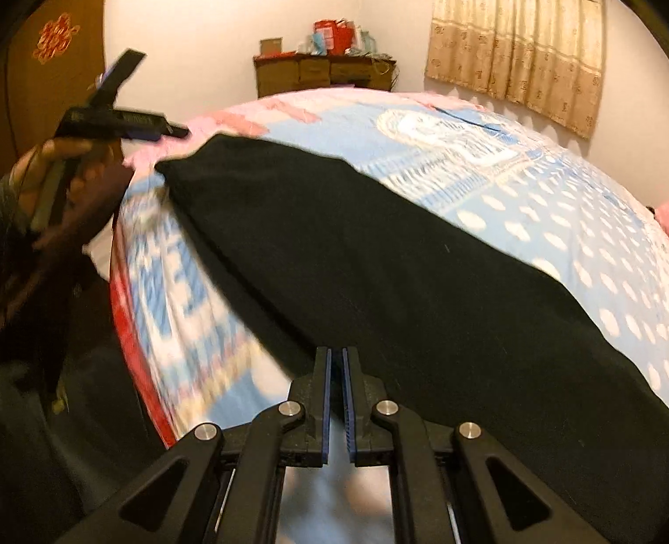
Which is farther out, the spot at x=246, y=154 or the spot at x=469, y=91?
Of the spot at x=246, y=154 and the spot at x=469, y=91, the one sitting further away is the spot at x=469, y=91.

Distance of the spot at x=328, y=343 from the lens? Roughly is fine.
The camera sees the spot at x=328, y=343 at a depth of 15 cm.

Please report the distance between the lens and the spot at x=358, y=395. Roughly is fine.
The spot at x=358, y=395 has a depth from the camera of 9 cm.

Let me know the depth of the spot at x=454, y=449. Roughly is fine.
The spot at x=454, y=449 has a depth from the camera of 6 cm.

